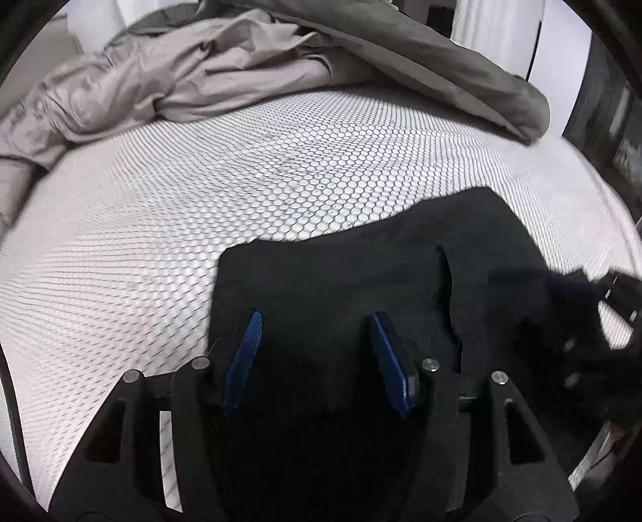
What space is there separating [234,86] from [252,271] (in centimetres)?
44.0

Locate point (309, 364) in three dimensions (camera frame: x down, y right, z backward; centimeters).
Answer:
(5.9, -0.3, -13.1)

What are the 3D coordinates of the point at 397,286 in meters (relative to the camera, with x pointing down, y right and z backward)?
(0.018, 0.055, -0.159)

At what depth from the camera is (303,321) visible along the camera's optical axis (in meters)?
0.148

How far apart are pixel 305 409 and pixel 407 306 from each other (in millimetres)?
88

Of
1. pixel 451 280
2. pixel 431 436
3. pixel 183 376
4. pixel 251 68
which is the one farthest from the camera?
pixel 251 68

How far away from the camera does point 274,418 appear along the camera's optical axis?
11.4cm

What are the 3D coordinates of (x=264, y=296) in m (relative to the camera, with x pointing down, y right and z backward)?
(0.025, -0.034, -0.162)

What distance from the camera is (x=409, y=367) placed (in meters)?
0.079

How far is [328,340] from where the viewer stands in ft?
0.455

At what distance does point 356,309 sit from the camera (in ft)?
0.490

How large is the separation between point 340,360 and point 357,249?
84mm

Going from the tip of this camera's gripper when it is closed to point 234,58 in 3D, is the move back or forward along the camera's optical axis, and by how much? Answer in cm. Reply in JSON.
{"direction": "forward", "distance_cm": 25.9}

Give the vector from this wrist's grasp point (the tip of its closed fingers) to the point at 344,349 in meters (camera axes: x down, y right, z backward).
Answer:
(0.017, 0.017, -0.004)

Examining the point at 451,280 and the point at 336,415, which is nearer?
the point at 336,415

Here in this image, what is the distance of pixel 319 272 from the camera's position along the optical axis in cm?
17.1

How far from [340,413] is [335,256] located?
10.7 centimetres

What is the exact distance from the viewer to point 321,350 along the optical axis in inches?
5.33

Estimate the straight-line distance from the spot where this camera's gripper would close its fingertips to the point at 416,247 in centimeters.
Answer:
9.9

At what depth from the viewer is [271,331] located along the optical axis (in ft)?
0.473

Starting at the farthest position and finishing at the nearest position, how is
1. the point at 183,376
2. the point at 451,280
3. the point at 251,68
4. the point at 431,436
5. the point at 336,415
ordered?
1. the point at 251,68
2. the point at 451,280
3. the point at 336,415
4. the point at 183,376
5. the point at 431,436

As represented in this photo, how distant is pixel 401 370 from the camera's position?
0.079 meters

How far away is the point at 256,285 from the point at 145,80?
57.8cm

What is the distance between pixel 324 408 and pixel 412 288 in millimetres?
95

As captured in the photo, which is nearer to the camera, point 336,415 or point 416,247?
point 336,415

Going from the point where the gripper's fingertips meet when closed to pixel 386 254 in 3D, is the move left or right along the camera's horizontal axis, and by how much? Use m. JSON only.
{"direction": "right", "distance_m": 0.053}

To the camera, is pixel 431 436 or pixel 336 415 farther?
pixel 336 415
